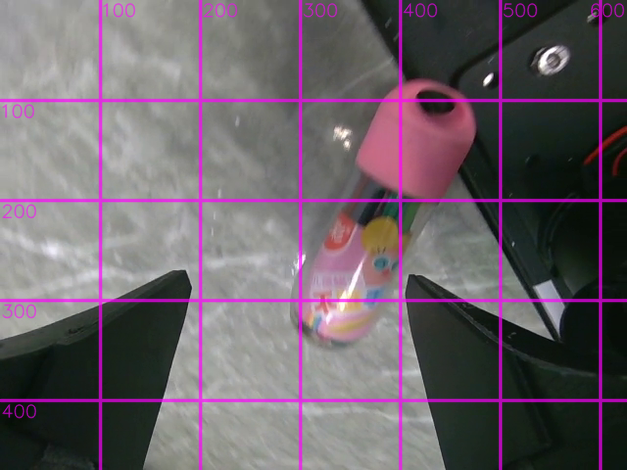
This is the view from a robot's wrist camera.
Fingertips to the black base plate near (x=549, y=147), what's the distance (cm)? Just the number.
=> 12.6
